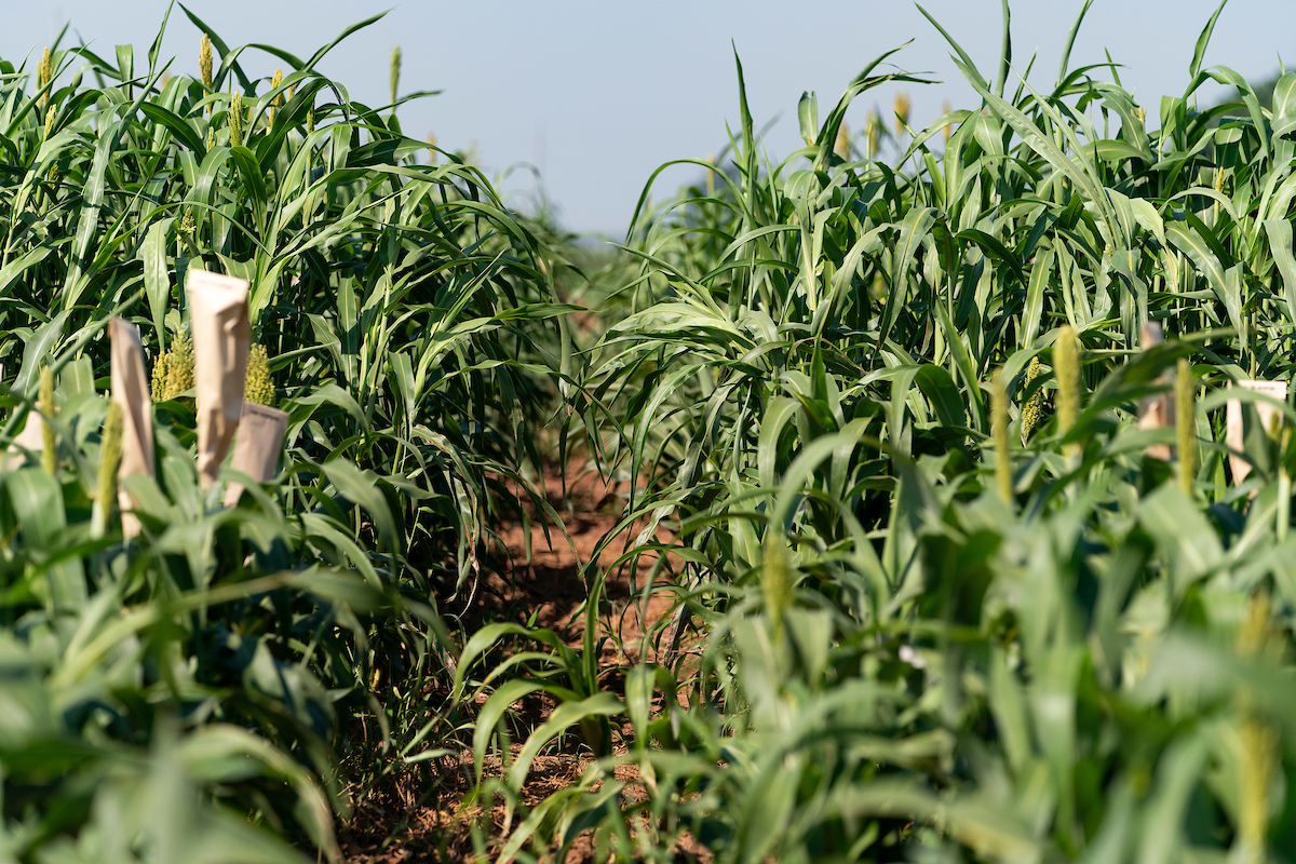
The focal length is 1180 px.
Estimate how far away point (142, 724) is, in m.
1.645
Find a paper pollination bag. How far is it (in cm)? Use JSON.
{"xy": [218, 363], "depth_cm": 199.7}
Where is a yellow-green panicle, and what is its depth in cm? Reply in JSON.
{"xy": [1000, 436], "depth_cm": 176.4}
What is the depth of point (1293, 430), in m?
2.016
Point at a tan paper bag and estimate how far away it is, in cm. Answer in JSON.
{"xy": [131, 414], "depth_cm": 191.4}
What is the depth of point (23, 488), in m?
1.810
